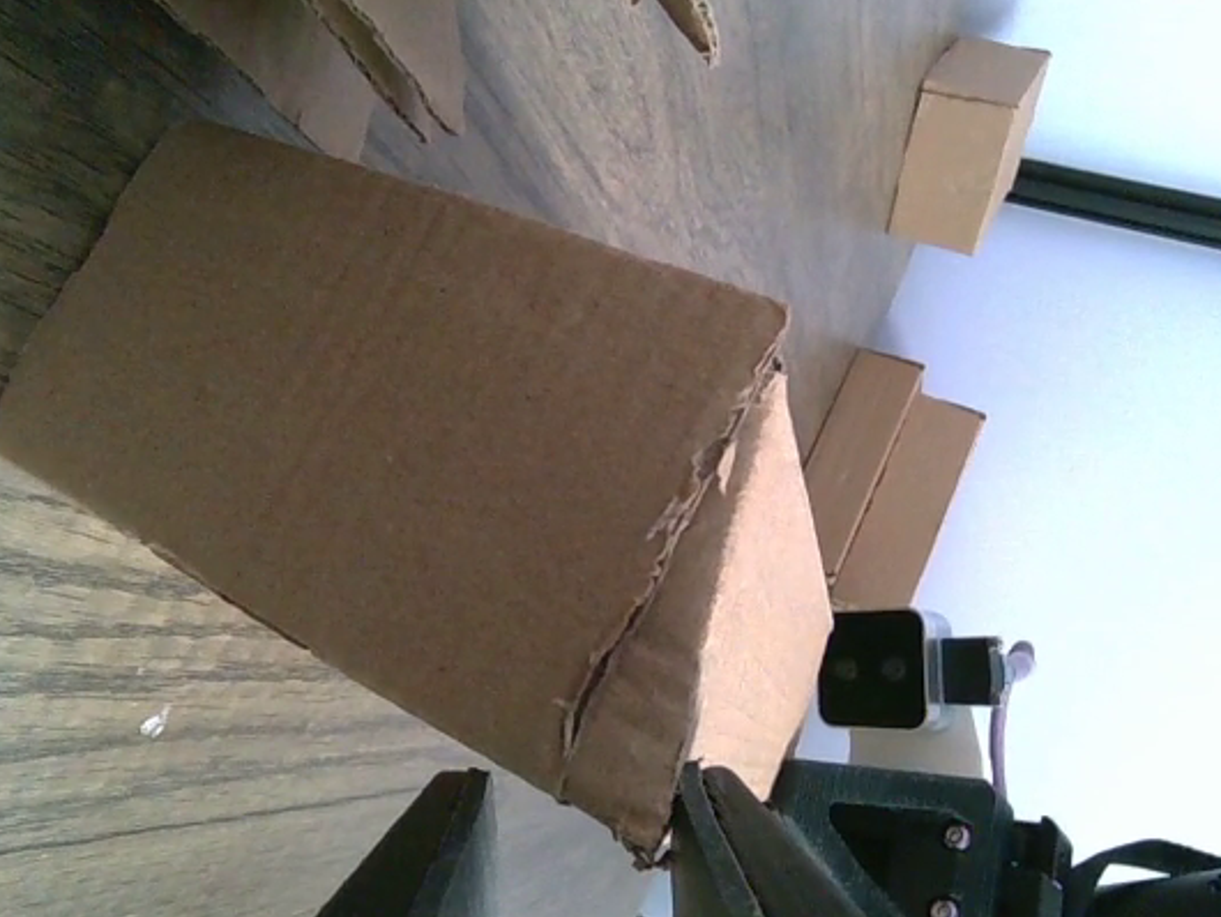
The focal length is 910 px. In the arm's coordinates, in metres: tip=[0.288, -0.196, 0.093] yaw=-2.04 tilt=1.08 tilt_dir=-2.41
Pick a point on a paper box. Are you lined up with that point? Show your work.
Paper box: at (411, 461)
Spot straight below the gripper: (572, 814)
Gap right in the image ≈ 0.017 m (measured in the arm's xy plane; from this camera angle, the point appears left of the landing spot)
Gap up in the image ≈ 0.023 m
Image right, in the arm's axes = (cos(yaw), sin(yaw)) = (cos(-2.04), sin(-2.04)) = (-0.452, -0.892)
Image up, in the arm's axes = (-sin(yaw), cos(yaw)) = (0.892, -0.452)
Move = gap right × image right + gap up × image up = 0.017 × (-0.452, -0.892) + 0.023 × (0.892, -0.452) = (0.013, -0.026) m
New position = tip + move = (0.288, -0.196) + (0.013, -0.026) = (0.301, -0.222) m
Distance to move = √(0.013² + (-0.026)²) = 0.029 m
Lined up (within 0.02 m)? 0.029 ≥ 0.02, so no
